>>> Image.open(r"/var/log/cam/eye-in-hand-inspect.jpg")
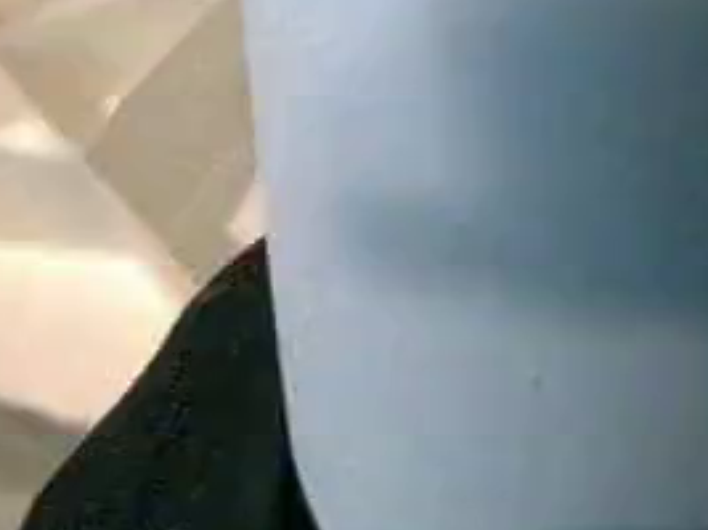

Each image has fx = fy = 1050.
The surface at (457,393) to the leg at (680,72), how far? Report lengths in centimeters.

2.1 cm

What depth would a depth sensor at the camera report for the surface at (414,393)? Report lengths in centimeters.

5.8 cm

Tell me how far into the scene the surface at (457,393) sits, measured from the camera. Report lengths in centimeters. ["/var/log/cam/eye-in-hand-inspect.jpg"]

5.6 cm

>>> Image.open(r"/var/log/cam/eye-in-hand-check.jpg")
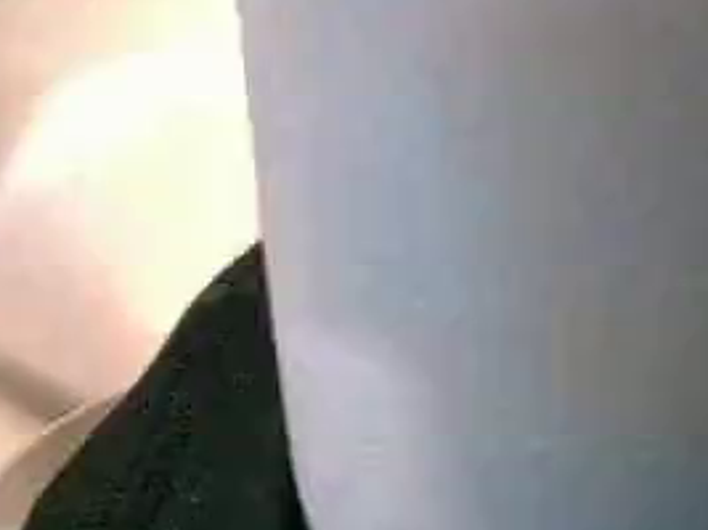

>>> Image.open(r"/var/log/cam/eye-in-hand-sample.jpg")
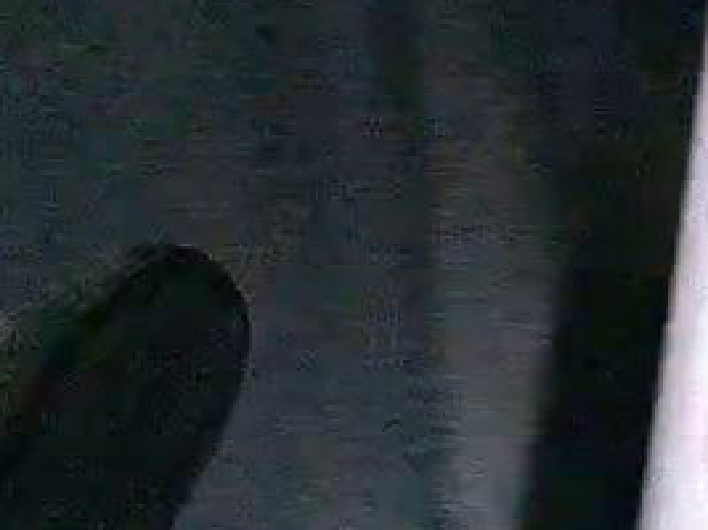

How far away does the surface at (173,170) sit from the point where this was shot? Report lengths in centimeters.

16.5 cm

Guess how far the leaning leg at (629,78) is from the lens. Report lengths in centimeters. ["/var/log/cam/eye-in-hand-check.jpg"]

4.5 cm

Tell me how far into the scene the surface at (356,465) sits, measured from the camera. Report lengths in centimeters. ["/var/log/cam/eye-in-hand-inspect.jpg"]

6.4 cm

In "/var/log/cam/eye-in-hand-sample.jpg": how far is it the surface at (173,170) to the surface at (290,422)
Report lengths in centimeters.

4.4 cm

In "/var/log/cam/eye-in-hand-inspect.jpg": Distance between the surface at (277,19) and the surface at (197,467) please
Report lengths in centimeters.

3.0 cm

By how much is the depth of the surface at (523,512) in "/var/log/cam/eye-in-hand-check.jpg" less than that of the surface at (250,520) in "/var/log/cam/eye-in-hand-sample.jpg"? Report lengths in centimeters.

8.9 cm

